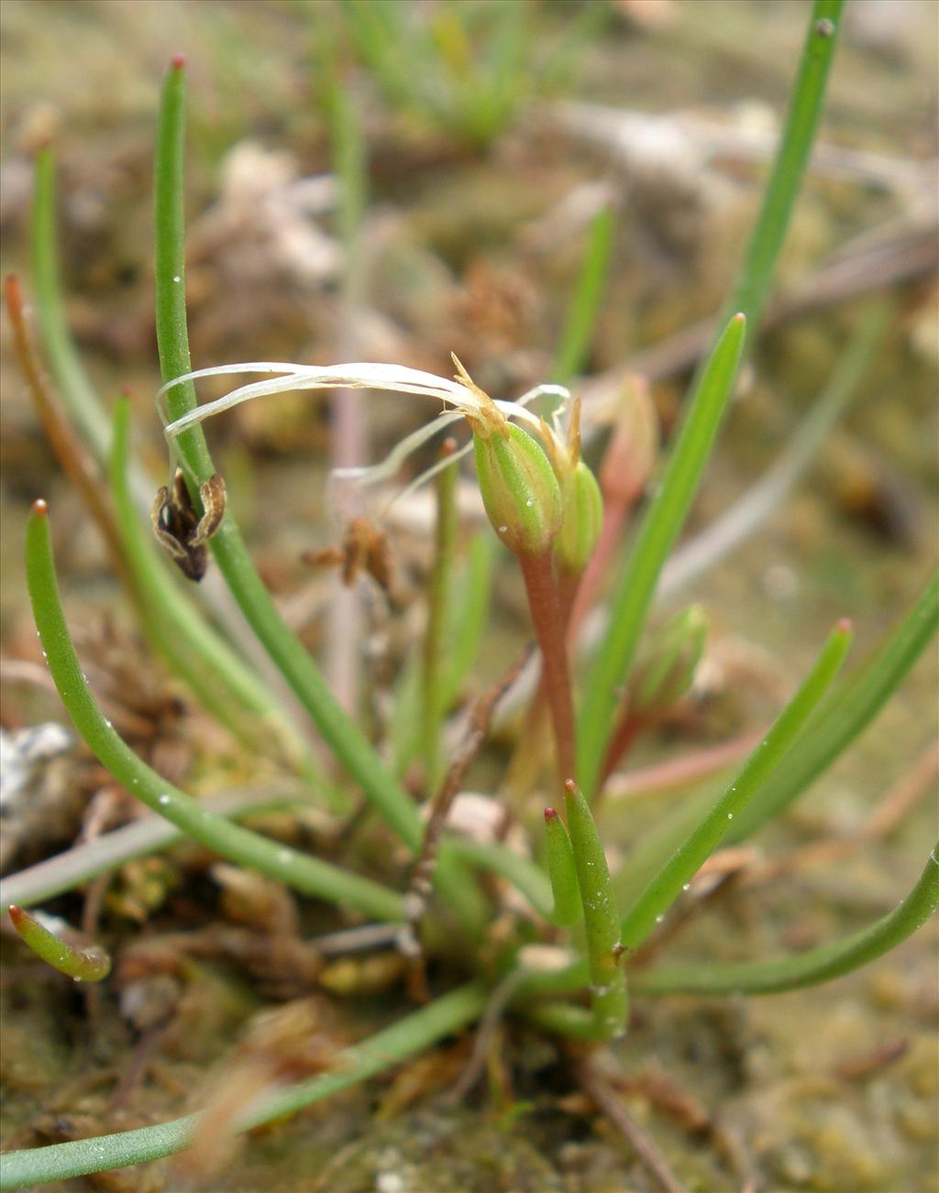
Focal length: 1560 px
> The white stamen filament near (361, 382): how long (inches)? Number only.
0.5
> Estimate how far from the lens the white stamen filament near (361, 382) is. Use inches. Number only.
1.9
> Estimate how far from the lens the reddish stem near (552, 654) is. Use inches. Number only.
2.2
